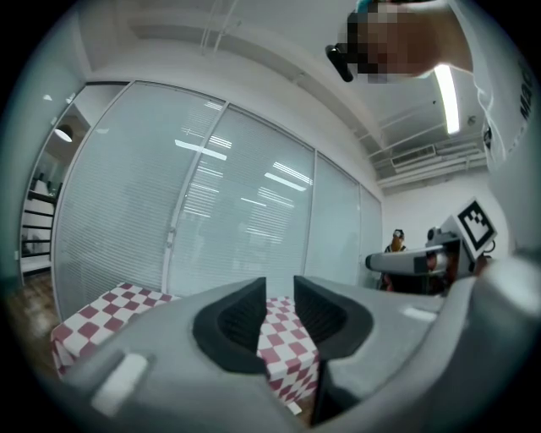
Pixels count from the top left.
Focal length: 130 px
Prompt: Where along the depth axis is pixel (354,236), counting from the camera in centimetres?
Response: About 184 centimetres from the camera.

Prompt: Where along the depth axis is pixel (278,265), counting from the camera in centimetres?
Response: About 114 centimetres from the camera.

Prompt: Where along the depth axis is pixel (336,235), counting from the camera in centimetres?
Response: About 160 centimetres from the camera.

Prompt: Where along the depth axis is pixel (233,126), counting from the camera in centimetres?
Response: About 108 centimetres from the camera.

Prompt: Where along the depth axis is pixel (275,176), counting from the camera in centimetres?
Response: About 124 centimetres from the camera.

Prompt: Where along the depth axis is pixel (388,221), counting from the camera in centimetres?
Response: About 257 centimetres from the camera.

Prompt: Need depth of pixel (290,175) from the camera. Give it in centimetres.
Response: I'd say 133 centimetres.

